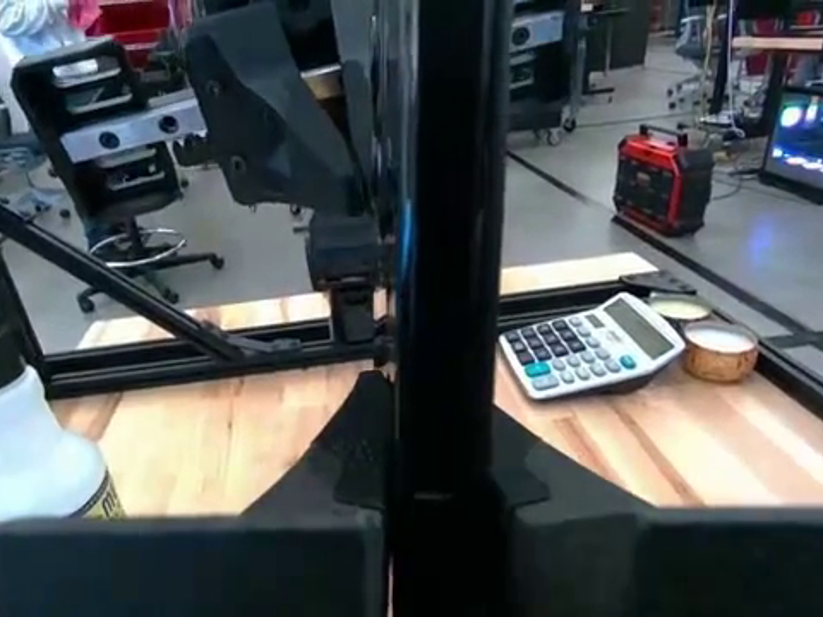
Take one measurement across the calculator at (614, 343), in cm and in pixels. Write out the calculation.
Physical span: about 14.6 cm
Edge pixels: (516, 376), (669, 325)
Span in pixels = sqrt((669 - 516)^2 + (376 - 325)^2) = 161 px
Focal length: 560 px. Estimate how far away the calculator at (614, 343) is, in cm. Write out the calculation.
Depth = focal length * physical span / span in pixels = 560 * 14.6 / 161 = 50.8 cm
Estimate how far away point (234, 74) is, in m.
0.16
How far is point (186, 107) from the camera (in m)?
0.18
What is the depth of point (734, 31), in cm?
326.2
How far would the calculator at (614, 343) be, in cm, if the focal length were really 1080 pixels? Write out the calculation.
Depth = focal length * physical span / span in pixels = 1080 * 14.6 / 161 = 97.9 cm
